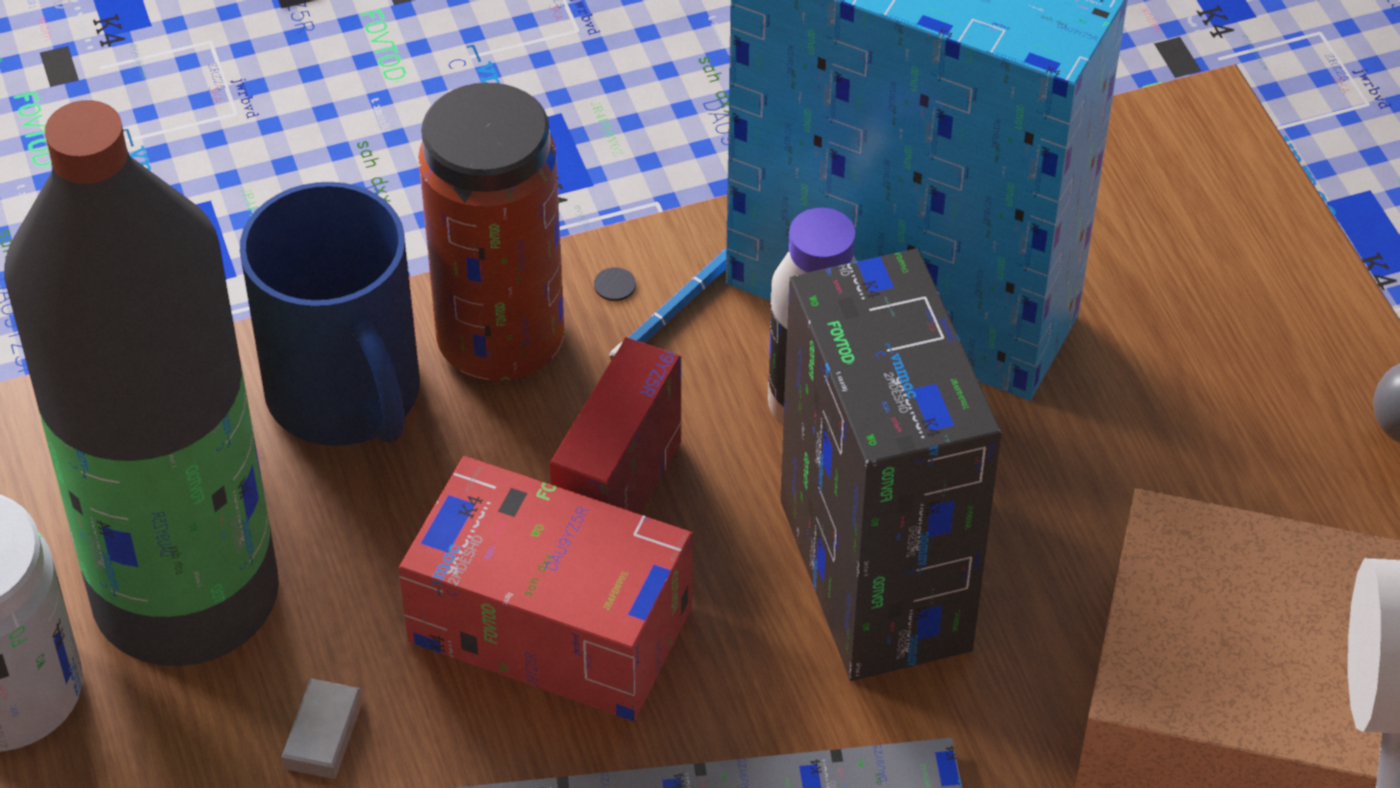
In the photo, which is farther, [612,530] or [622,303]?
[622,303]

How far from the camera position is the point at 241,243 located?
4.705 feet

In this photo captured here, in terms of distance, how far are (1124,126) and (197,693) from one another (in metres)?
0.577

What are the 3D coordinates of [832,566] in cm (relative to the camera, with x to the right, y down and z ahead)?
(6.0, 7.8, 139.0)

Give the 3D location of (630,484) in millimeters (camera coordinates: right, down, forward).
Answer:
(-32, 42, 1434)

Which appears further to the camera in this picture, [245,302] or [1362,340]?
[245,302]

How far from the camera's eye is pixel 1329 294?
5.104 ft

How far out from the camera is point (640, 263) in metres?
1.567

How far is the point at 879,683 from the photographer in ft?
4.622

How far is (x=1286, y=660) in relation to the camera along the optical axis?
1340mm

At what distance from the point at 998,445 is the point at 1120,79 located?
164.1 centimetres

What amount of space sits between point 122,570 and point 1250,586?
49.9 centimetres

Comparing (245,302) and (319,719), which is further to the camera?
(245,302)

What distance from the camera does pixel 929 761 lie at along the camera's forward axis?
1.371 m

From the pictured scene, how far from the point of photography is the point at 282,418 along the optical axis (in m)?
1.492

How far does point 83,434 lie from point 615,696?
26.9 centimetres

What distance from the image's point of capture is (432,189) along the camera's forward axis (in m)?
1.419
